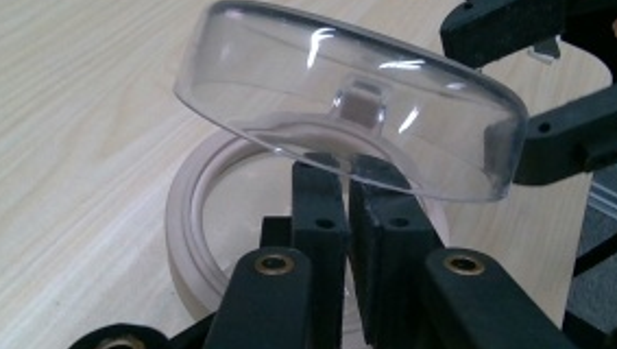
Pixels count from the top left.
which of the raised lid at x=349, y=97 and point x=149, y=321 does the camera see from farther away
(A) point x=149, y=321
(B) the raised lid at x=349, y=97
A

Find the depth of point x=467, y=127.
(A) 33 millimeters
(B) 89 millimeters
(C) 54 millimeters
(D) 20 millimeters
B

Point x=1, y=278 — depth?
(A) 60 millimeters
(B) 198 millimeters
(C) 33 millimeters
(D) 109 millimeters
B

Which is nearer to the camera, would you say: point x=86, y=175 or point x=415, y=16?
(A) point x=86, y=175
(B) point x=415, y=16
A

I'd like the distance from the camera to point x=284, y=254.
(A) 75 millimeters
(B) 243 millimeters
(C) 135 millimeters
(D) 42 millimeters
A

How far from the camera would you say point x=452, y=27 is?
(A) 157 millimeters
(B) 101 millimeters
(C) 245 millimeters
A

